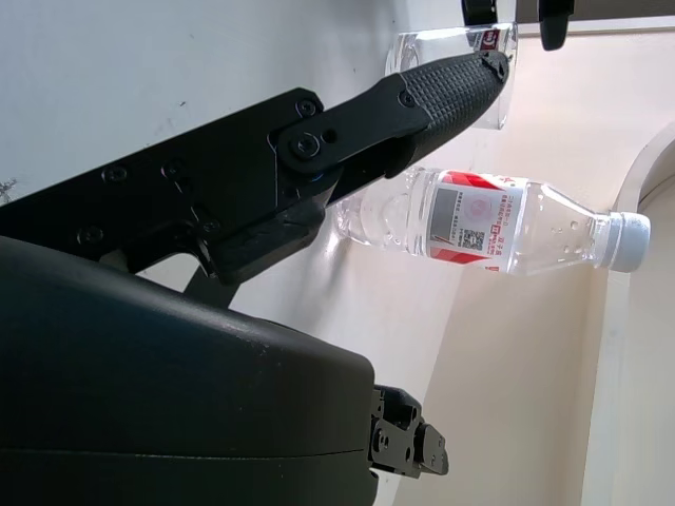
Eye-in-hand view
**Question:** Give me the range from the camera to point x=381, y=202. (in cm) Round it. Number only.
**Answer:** 26

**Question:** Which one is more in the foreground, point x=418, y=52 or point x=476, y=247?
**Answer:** point x=476, y=247

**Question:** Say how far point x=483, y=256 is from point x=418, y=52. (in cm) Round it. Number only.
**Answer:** 16

